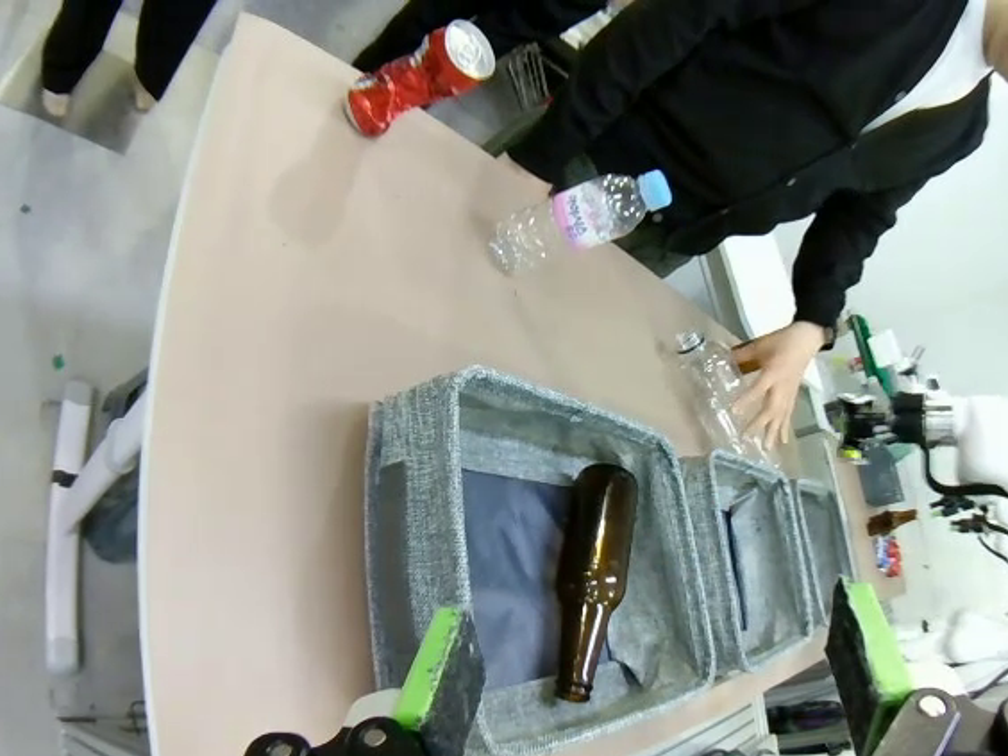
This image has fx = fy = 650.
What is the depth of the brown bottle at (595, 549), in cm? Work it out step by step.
Actual size ≈ 18.6 cm
Endpoints: (574, 703), (608, 464)
Size in the image = √((608 - 574)² + (703 - 464)²) = 241 px
Distance = focal length × actual size / size in the image = 650 × 18.6 / 241 = 50.2 cm
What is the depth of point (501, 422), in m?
0.464
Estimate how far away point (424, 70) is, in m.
0.434
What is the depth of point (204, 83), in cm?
130.4
